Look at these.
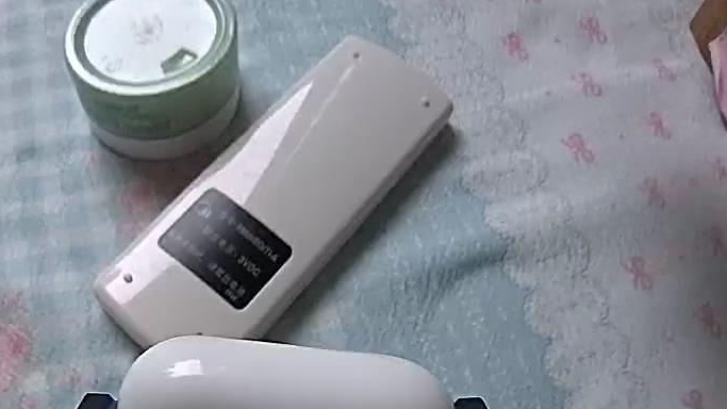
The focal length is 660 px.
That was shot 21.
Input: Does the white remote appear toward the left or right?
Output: left
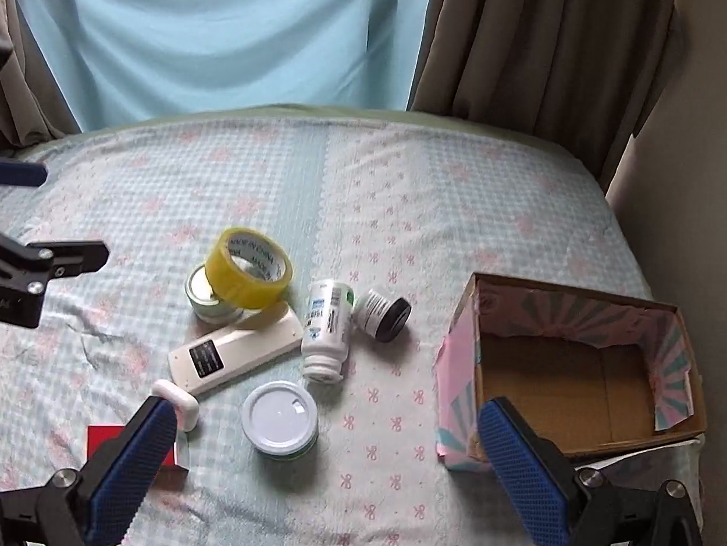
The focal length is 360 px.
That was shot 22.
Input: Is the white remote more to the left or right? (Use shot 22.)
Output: left
